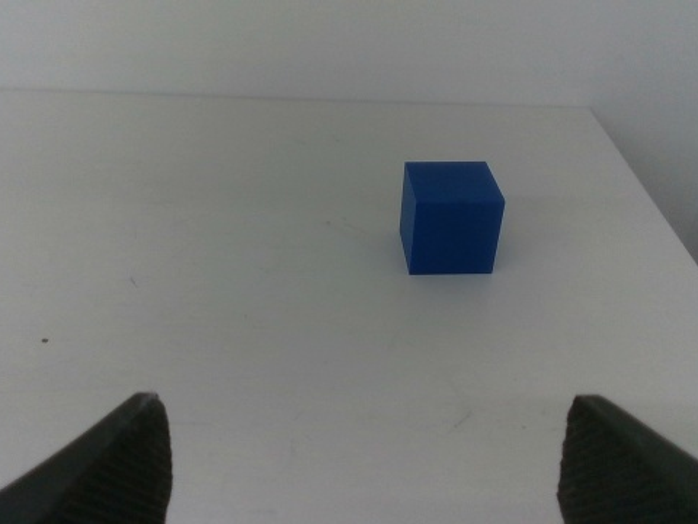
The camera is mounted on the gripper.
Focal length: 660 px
**I'm checking: pixel (5, 105) further than 1000 millimeters from the camera?**
no

**Give a pixel on the blue cube, and its distance along the optical axis in millimeters.**
(452, 219), 379 millimeters

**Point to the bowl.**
not in the image

